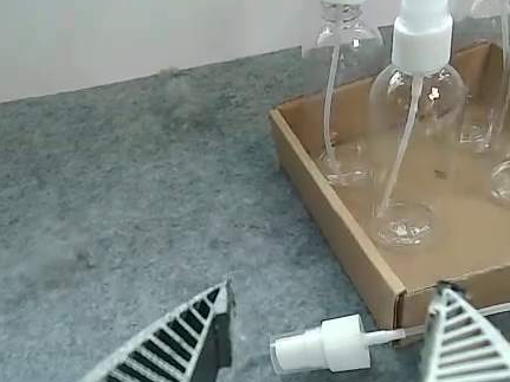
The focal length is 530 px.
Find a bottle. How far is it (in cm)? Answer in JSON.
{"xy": [417, 98], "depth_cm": 22.4}
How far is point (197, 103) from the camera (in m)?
0.409
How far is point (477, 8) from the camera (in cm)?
27.2
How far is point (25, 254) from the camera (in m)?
0.319
